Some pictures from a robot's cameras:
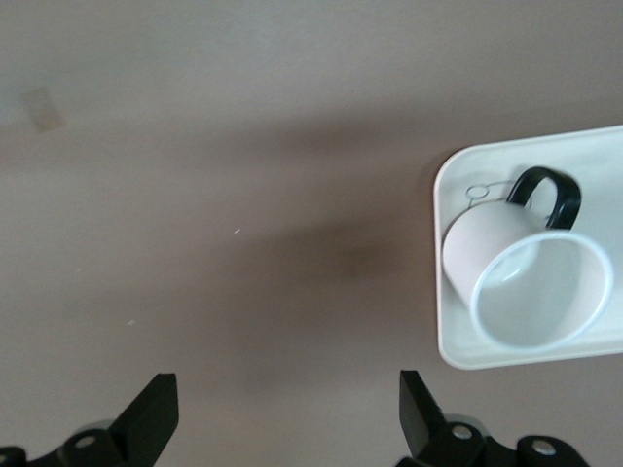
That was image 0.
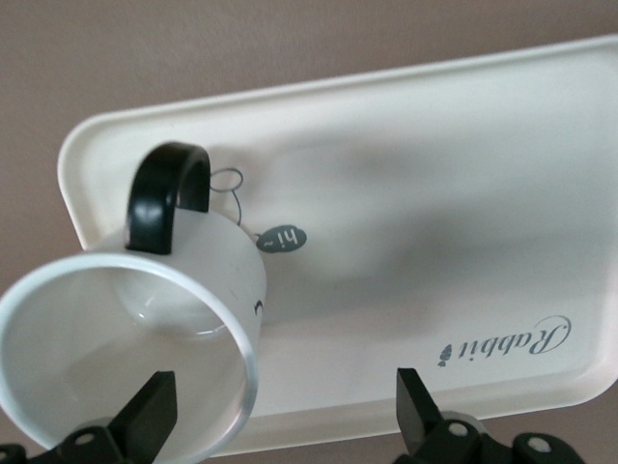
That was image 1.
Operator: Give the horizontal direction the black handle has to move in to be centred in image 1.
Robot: right
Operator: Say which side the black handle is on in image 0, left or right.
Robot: right
